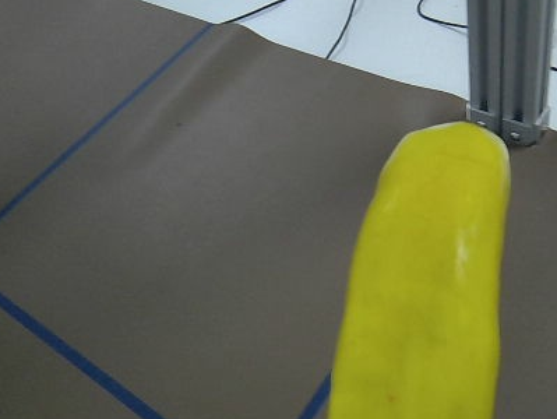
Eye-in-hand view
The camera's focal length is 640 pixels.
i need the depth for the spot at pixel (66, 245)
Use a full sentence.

The camera sees the spot at pixel (66, 245) at a depth of 0.629 m.

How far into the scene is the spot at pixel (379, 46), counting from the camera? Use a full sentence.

The z-distance from the camera to the spot at pixel (379, 46) is 0.872 m.

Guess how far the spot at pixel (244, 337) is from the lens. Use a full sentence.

In this image, the depth of the spot at pixel (244, 337) is roughly 0.513 m.

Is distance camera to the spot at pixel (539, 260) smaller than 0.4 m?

no

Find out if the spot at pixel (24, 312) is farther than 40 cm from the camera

yes

